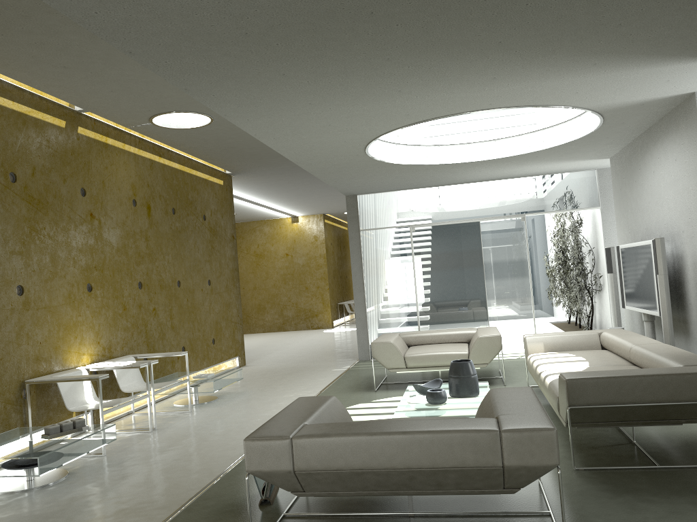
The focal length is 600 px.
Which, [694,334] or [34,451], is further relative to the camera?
[694,334]

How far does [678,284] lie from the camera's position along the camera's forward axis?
19.9 ft

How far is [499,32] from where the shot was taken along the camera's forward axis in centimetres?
359

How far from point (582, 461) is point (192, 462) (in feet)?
9.27

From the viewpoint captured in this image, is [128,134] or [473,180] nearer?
[128,134]

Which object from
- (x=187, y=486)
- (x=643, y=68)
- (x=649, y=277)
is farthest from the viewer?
(x=649, y=277)

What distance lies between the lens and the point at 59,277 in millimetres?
5819

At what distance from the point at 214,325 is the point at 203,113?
369 centimetres

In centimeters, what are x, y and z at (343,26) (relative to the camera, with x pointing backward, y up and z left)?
(-332, 129, 3)

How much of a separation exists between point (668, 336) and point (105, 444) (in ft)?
16.3

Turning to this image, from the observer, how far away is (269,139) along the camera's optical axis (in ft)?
18.8

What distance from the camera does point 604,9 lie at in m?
3.39

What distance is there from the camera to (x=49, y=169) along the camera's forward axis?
581 centimetres

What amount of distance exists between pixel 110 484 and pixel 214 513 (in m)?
1.15

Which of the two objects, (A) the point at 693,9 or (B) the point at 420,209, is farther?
(B) the point at 420,209

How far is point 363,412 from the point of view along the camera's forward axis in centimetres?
594

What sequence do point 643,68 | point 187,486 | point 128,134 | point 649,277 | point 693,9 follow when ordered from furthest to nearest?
point 128,134 → point 649,277 → point 643,68 → point 187,486 → point 693,9

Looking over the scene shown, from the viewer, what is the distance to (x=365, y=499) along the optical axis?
11.7 feet

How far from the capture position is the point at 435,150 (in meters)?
7.65

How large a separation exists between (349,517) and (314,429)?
70 cm

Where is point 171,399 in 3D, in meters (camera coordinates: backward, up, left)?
(-7.53, -1.74, 2.21)

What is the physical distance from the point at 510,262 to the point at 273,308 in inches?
376

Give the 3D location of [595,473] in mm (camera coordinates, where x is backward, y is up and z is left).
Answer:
(-3701, -1304, -1517)
